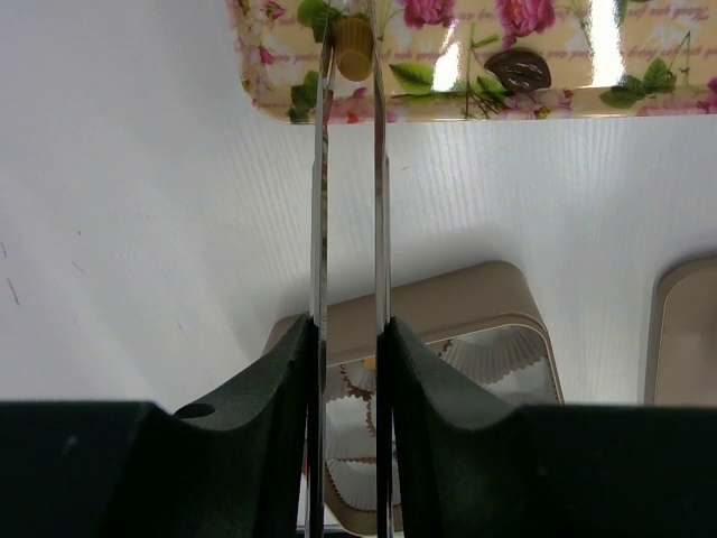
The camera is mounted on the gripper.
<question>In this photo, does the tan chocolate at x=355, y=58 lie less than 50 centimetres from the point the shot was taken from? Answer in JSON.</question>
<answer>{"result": true}</answer>
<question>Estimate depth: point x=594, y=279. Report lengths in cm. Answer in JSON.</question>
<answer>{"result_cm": 27.5}</answer>
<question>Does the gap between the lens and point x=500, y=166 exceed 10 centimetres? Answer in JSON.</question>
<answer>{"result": true}</answer>
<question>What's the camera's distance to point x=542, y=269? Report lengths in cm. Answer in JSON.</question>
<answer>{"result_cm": 27.5}</answer>
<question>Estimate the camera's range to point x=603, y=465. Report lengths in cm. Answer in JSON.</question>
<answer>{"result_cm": 3.1}</answer>
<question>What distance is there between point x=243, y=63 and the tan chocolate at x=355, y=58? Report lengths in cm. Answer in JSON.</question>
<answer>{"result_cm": 5.5}</answer>
